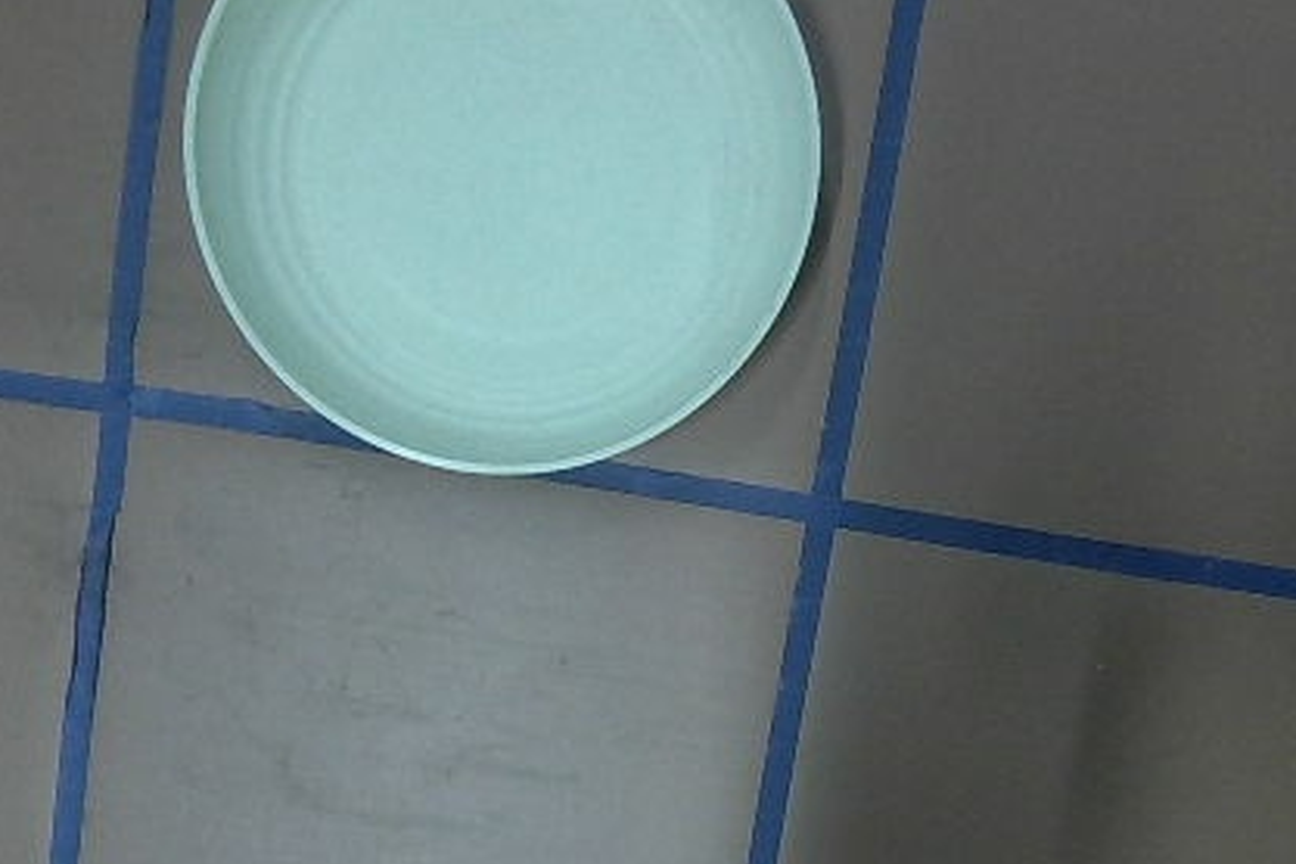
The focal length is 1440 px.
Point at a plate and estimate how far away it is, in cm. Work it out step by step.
Position in the image: (508, 119)
Edge pixels: (188, 170), (818, 170)
Size in pixels = 818 − 188 = 630 px
Actual size ≈ 20.1 cm
Depth = focal length × actual size / size in pixels = 1440 × 20.1 / 630 = 45.9 cm
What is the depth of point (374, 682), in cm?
49.8
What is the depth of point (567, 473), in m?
0.486
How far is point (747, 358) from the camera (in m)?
0.464
